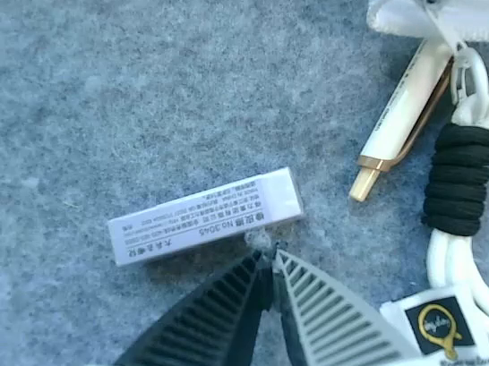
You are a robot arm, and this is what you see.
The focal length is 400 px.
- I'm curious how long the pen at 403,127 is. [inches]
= 2.2
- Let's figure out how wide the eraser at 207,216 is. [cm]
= 1.5
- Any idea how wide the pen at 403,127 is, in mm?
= 14
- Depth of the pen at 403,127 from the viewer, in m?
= 0.126
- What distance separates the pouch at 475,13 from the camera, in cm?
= 10.8
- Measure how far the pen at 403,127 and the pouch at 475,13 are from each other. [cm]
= 3.5
